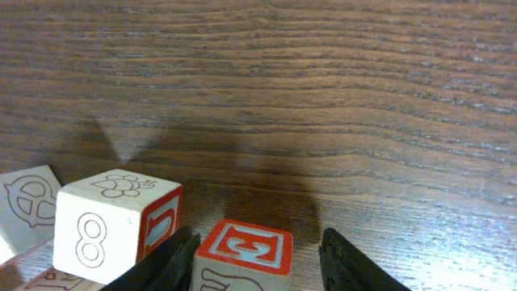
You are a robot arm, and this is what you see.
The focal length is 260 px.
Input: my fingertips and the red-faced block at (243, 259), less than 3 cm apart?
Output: Yes.
